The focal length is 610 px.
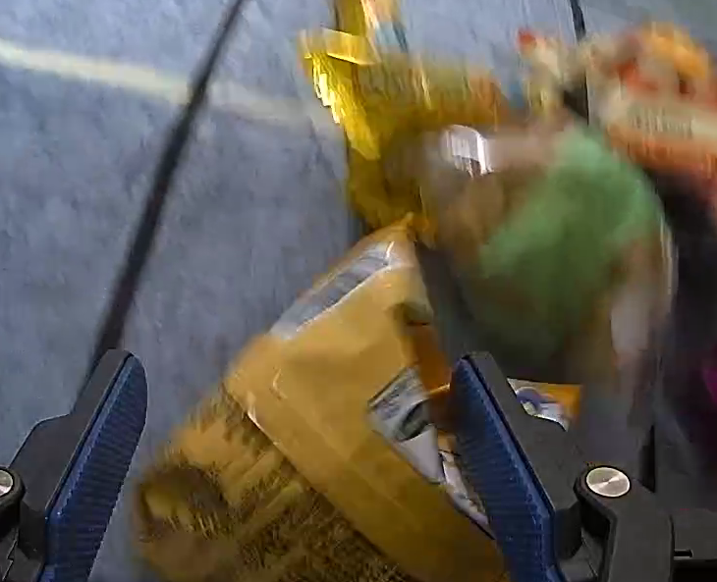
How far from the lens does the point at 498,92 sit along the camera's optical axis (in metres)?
0.16

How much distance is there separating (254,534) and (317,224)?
0.318ft

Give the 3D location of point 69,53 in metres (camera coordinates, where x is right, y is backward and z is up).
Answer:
(-0.100, -0.180, 0.081)

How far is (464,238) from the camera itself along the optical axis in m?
0.15

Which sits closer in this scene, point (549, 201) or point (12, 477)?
point (12, 477)

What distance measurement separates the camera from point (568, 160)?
14.2 centimetres

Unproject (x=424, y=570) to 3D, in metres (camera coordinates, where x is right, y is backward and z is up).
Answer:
(0.012, -0.096, -0.048)

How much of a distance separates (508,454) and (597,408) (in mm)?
98

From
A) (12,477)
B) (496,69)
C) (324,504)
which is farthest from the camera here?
(496,69)

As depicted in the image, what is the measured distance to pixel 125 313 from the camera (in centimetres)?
14.8

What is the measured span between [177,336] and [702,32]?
0.35m

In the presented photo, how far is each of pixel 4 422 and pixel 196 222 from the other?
0.251 ft

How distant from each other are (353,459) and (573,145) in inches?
3.81

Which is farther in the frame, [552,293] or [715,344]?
[715,344]

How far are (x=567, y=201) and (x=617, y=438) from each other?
0.254ft

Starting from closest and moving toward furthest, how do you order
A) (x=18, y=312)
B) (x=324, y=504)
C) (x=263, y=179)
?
(x=324, y=504) < (x=18, y=312) < (x=263, y=179)

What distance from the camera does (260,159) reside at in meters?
0.18

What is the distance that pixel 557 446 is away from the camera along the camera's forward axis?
0.287ft

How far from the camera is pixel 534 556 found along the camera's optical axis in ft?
0.25

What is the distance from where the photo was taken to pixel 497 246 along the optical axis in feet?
0.48

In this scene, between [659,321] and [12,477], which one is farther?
[659,321]

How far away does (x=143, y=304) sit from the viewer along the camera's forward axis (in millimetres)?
150

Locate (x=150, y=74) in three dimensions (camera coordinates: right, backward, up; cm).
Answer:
(-6.9, -18.4, 7.2)
